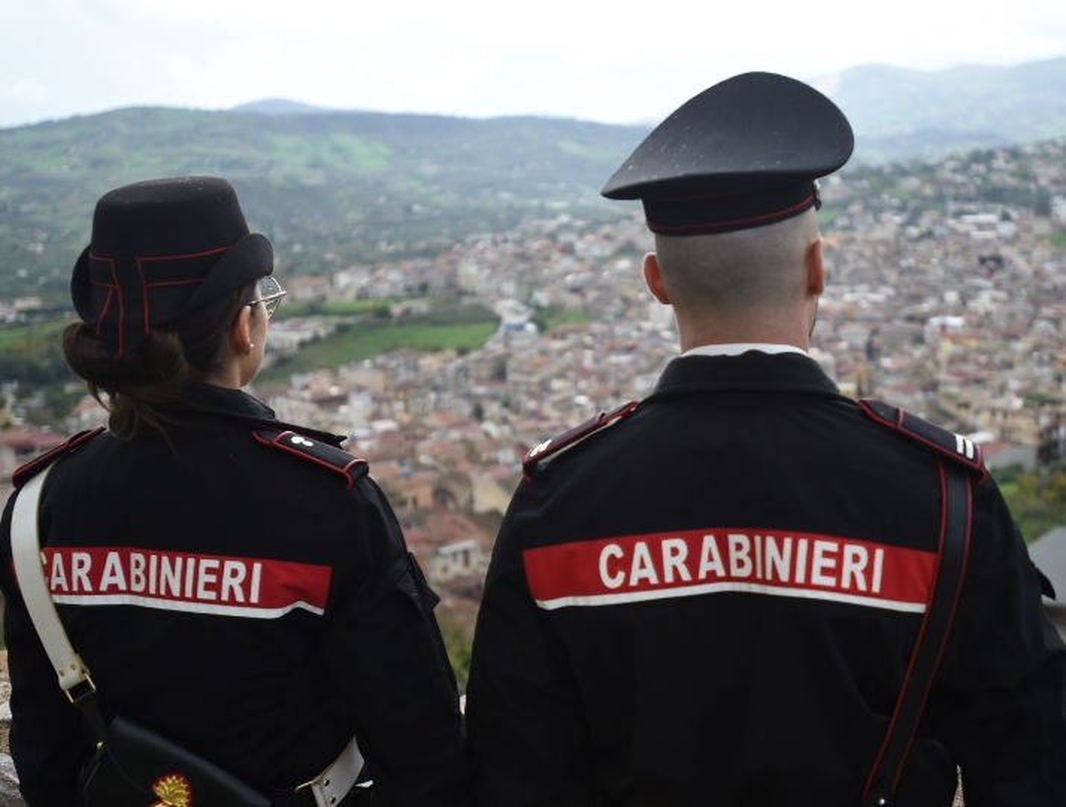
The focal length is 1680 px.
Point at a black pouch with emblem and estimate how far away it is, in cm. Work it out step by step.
Location: (157, 774)
Edge pixels: (88, 761), (269, 798)
Span in the image = √((269 − 88)² + (798 − 761)²) = 185 px
True span ≈ 20.3 cm
Distance = focal length × true span ÷ span in the image = 1680 × 20.3 ÷ 185 = 184.3 cm
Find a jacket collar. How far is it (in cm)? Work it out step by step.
Location: (745, 375)
Edge pixels: (662, 375), (832, 379)
Span in the image = √((832 − 662)² + (379 − 375)²) = 170 px
True span ≈ 16.9 cm
Distance = focal length × true span ÷ span in the image = 1680 × 16.9 ÷ 170 = 167.0 cm
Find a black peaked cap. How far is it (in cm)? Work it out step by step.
Location: (736, 157)
Edge pixels: (605, 196), (844, 118)
Span in the image = √((844 − 605)² + (196 − 118)²) = 251 px
True span ≈ 25.2 cm
Distance = focal length × true span ÷ span in the image = 1680 × 25.2 ÷ 251 = 168.7 cm
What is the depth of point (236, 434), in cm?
189.6
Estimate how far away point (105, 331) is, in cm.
187.4
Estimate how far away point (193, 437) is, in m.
1.893
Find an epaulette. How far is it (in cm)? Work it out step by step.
Location: (927, 434)
Edge pixels: (860, 400), (987, 470)
Span in the image = √((987 − 860)² + (470 − 400)²) = 145 px
True span ≈ 14.3 cm
Distance = focal length × true span ÷ span in the image = 1680 × 14.3 ÷ 145 = 165.7 cm
